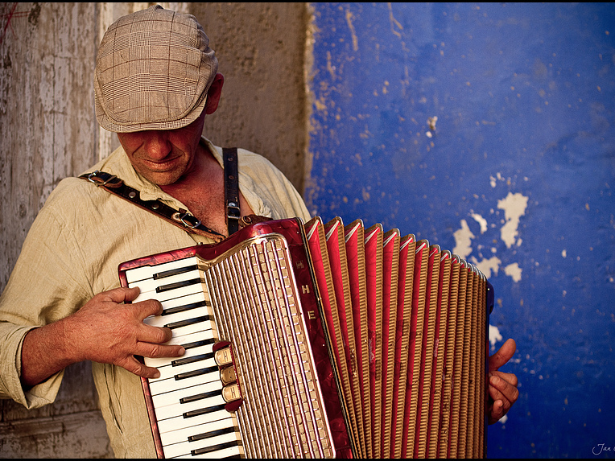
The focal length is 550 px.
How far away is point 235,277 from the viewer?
1.21 meters

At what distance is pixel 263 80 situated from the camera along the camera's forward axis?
2.73m

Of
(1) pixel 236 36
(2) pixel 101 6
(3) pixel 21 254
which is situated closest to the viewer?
(3) pixel 21 254

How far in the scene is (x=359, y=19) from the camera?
8.87ft

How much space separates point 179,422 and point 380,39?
2064 mm

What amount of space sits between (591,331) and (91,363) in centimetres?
204

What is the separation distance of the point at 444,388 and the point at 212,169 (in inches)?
38.2

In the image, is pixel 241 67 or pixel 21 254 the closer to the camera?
pixel 21 254

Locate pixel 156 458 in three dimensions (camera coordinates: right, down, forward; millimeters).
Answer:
(-416, 630, 1507)

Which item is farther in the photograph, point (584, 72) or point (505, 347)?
point (584, 72)

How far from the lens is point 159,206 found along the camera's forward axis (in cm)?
156

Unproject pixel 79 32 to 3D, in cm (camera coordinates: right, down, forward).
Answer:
(-90, -78, 215)

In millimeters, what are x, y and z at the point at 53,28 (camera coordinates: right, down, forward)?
(-972, -774, 2084)

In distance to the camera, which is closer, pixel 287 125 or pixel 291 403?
pixel 291 403

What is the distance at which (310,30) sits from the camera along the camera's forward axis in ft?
9.40

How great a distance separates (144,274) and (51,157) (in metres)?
1.06

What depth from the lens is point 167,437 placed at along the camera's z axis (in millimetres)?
1238

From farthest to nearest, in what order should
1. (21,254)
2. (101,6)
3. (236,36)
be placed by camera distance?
(236,36) → (101,6) → (21,254)

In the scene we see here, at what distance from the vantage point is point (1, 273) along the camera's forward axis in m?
1.96

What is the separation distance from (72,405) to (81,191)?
3.41 ft

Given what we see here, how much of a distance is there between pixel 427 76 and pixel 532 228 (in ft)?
2.73

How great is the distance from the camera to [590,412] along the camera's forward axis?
90.5 inches

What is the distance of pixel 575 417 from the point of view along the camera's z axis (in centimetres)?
231
